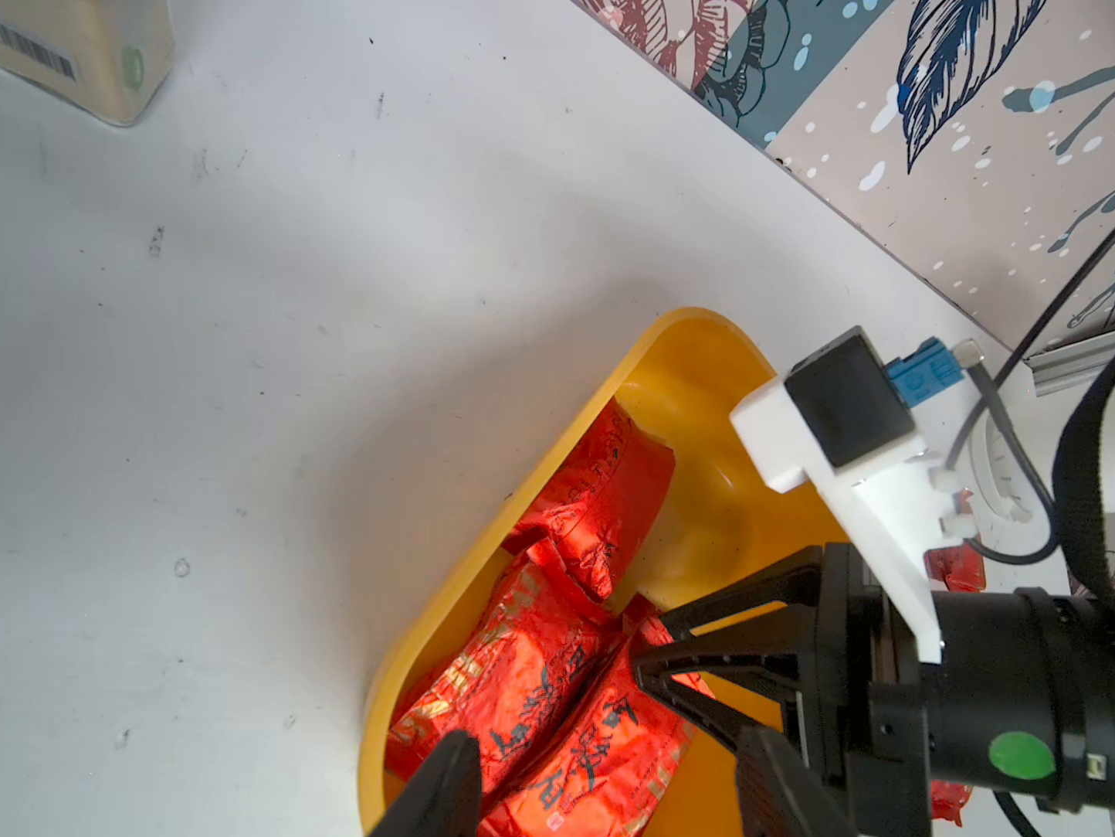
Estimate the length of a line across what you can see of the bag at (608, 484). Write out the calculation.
True span ~ 7.1 cm
Endpoints: (563, 559), (641, 432)
Apparent span = sqrt((641 - 563)**2 + (559 - 432)**2) = 149 px
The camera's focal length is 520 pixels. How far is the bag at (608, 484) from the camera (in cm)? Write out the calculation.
Depth = focal length * true span / apparent span = 520 * 7.1 / 149 = 24.8 cm
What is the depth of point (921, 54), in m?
0.415
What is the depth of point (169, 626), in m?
0.168
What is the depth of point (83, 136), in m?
0.182
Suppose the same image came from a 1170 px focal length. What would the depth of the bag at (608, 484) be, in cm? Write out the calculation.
Depth = focal length * true span / apparent span = 1170 * 7.1 / 149 = 55.8 cm
